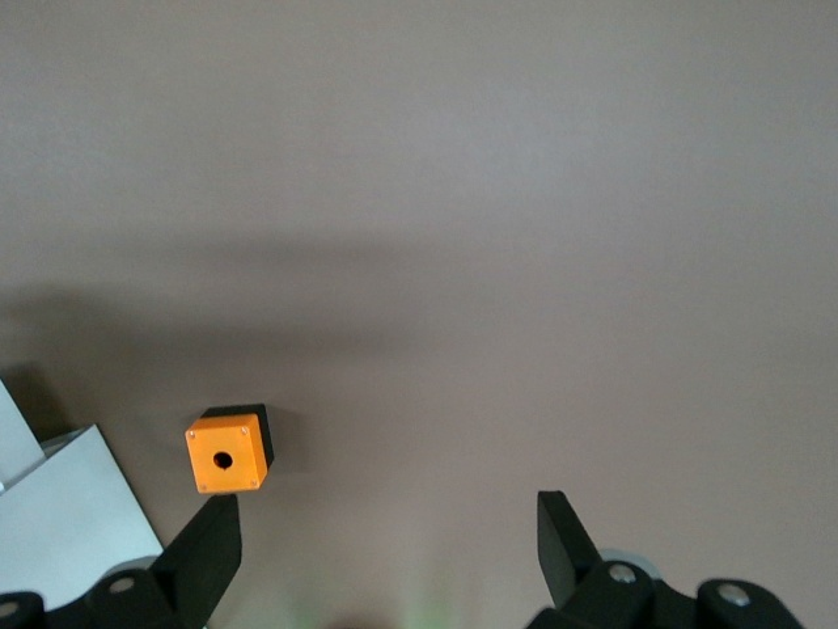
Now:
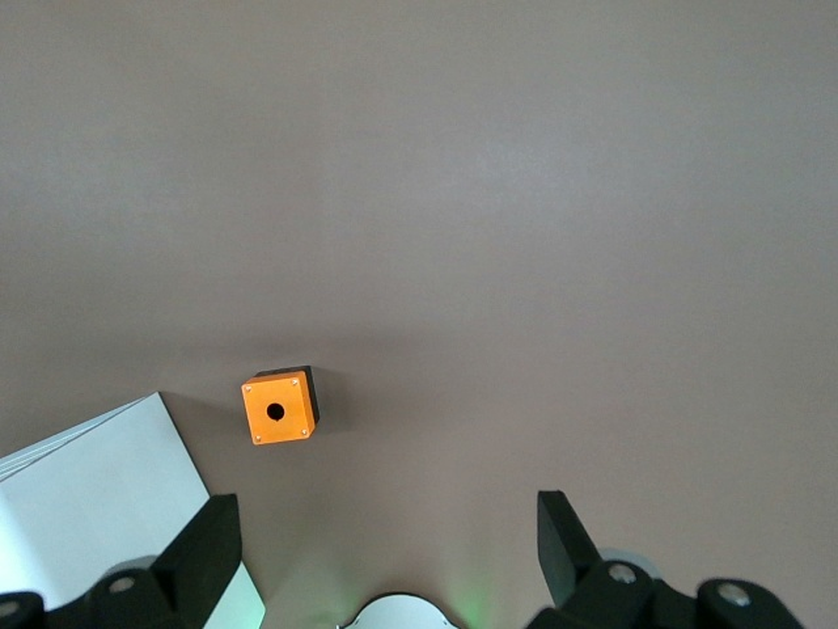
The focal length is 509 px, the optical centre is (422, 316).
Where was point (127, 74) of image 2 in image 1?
[44, 61]
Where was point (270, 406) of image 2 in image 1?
[217, 455]
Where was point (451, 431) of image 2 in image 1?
[415, 476]
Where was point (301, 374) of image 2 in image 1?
[253, 418]
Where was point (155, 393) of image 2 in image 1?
[92, 426]
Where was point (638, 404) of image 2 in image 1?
[614, 456]
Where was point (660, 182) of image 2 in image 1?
[660, 225]
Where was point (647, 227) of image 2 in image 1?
[641, 273]
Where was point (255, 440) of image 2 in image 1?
[200, 488]
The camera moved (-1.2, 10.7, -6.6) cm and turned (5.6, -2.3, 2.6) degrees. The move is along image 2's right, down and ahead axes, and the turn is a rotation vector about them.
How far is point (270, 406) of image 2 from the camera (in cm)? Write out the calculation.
In image 1: (217, 455)
Lens distortion: small
Without the rotation = (217, 455) rotated by (-5.6, 2.3, -2.6) degrees = (242, 517)
Disparity in y = 517 - 406 = 111 px
Pixels from centre = 517 - 316 = 201 px
Depth = (focal length * move down - pixels from centre * move ahead) / disparity = (509 * 10.7 - 201 * (-6.6)) / 111 = (5446.3 - (-1326.6)) / 111 = 6772.9 / 111 = 61.0 cm
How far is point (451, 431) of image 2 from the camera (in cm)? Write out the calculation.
In image 1: (415, 476)
Lens distortion: small
Without the rotation = (415, 476) rotated by (-5.6, 2.3, -2.6) degrees = (444, 532)
Disparity in y = 532 - 431 = 101 px
Pixels from centre = 532 - 316 = 216 px
Depth = (focal length * move down - pixels from centre * move ahead) / disparity = (509 * 10.7 - 216 * (-6.6)) / 101 = (5446.3 - (-1425.6)) / 101 = 6871.9 / 101 = 68.0 cm
